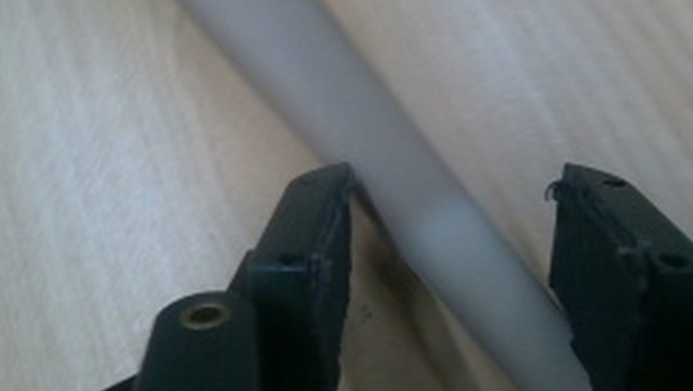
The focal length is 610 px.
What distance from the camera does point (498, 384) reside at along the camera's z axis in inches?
4.25

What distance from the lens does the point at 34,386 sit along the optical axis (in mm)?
113

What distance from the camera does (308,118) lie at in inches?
4.37

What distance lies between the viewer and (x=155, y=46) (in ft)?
0.434

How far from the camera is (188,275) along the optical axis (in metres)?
0.117

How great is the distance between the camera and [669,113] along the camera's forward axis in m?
0.121

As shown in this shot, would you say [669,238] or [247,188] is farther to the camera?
[247,188]

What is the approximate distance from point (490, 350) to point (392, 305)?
21 millimetres

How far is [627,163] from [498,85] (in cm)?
3.1

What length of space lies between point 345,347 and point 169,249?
0.039m

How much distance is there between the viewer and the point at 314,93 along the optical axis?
11.1cm

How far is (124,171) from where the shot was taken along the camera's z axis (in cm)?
12.4

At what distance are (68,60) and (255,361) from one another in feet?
0.317

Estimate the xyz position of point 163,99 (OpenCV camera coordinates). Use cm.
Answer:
(-3.8, -2.0, 12.8)

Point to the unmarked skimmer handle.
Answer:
(361, 118)

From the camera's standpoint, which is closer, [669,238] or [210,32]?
[669,238]

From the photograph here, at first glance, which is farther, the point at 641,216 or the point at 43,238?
the point at 43,238

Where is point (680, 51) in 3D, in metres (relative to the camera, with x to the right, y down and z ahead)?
(0.072, -0.031, 0.125)
